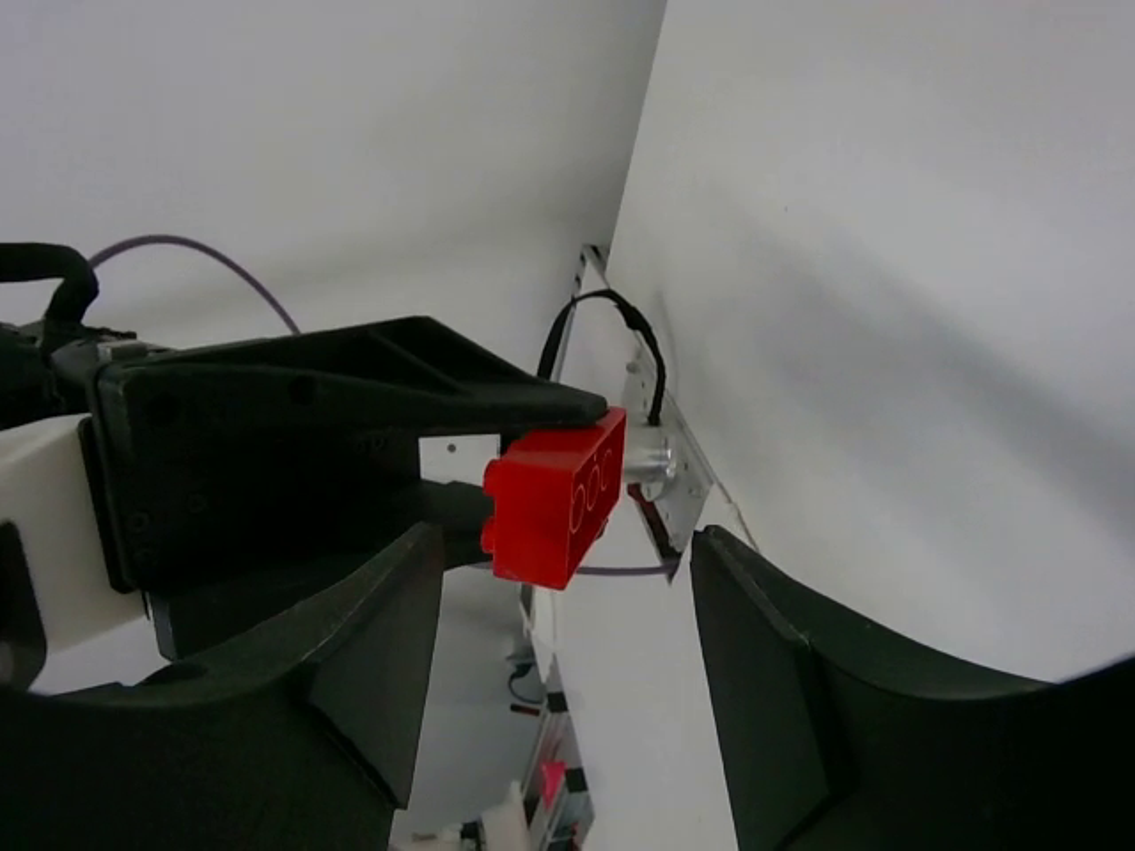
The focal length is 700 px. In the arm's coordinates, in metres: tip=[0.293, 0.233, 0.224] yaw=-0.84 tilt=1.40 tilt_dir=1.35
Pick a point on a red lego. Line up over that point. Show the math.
Red lego: pixel (554, 497)
Going straight down, the gripper lands: right of the picture
Offset right in the picture ≈ -0.020 m
Offset up in the picture ≈ 0.008 m
Picture right, in the arm's axes = (cos(yaw), sin(yaw)) = (cos(-0.84), sin(-0.84)) = (0.667, -0.745)
Picture up, in the arm's axes = (-sin(yaw), cos(yaw)) = (0.745, 0.667)
Move = offset right · picture right + offset up · picture up = -0.020 · (0.667, -0.745) + 0.008 · (0.745, 0.667) = (-0.007, 0.020) m
New position = tip + move = (0.293, 0.233) + (-0.007, 0.020) = (0.286, 0.253) m
Distance to move = √((-0.007)² + 0.020²) = 0.021 m
Lined up before the move (within 0.02 m)? 0.021 ≥ 0.02, so no
